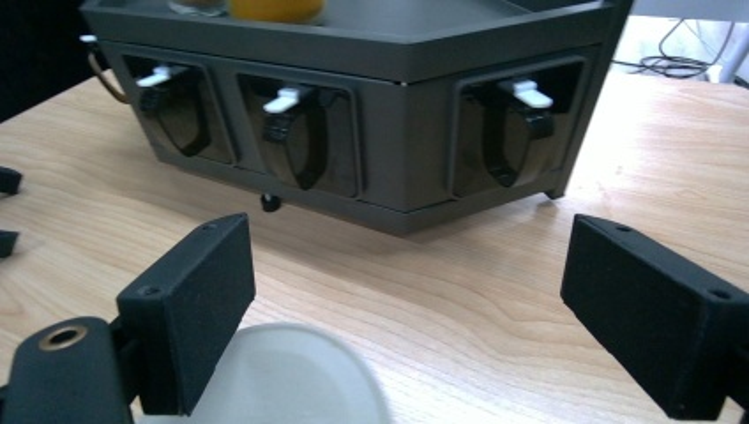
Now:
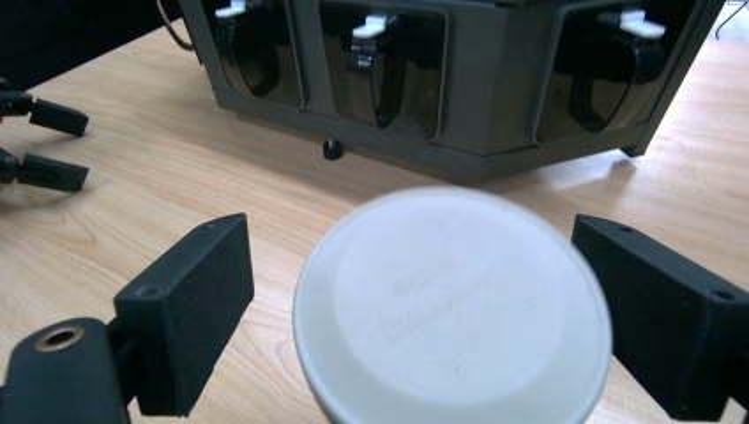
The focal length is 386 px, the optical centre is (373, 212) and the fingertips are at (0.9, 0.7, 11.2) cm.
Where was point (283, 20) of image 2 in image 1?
[206, 86]
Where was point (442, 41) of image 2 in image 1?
[351, 113]
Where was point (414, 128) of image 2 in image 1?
[339, 186]
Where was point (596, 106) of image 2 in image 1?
[509, 160]
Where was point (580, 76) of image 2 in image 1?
[489, 136]
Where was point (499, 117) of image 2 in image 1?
[415, 178]
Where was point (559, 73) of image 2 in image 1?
[464, 138]
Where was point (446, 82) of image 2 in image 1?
[360, 148]
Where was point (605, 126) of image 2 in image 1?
[514, 181]
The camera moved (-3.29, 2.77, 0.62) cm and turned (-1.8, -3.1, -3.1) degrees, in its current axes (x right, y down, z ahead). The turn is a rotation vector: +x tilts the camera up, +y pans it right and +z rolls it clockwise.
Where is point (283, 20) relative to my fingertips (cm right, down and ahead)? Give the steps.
Same point in image 1: (206, 86)
Lens distortion: small
Corrected for the turn = (206, 86) rotated by (1.8, 3.1, 3.1) degrees = (236, 67)
Parallax in x = 236 - 283 = -47 px
Pixels from centre = 236 - 373 = -137 px
Depth = (focal length * move right - pixels from centre * move ahead) / parallax = (386 * (-3.29) - (-137) * 0.62) / (-47) = (-1269.94 - (-84.94)) / (-47) = -1185 / (-47) = 25.2 cm
Right of the camera ~ -6.0 cm
Down from the camera ~ -12.6 cm
From the fingertips = (right, down, depth) - fingertips = (-6.0, -12.6, 25.2) - (0.9, 0.7, 11.2) = (-6.9, -13.3, 14.0) cm
Would the fingertips close on that exact spot? no
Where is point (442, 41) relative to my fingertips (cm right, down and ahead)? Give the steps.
Same point in image 1: (351, 113)
Lens distortion: small
Corrected for the turn = (351, 113) rotated by (1.8, 3.1, 3.1) degrees = (378, 100)
Parallax in x = 378 - 442 = -64 px
Pixels from centre = 378 - 373 = 5 px
Depth = (focal length * move right - pixels from centre * move ahead) / parallax = (386 * (-3.29) - 5 * 0.62) / (-64) = (-1269.94 - 3.1) / (-64) = -1273.04 / (-64) = 19.9 cm
Right of the camera = (x - centre x) * depth / focal length = (442 - 373) * 19.9 / 386 = 3.6 cm
Down from the camera = (y - centre y) * depth / focal length = (41 - 212) * 19.9 / 386 = -8.8 cm
From the fingertips = (right, down, depth) - fingertips = (3.6, -8.8, 19.9) - (0.9, 0.7, 11.2) = (2.7, -9.5, 8.7) cm
Would the fingertips close on that exact spot? no
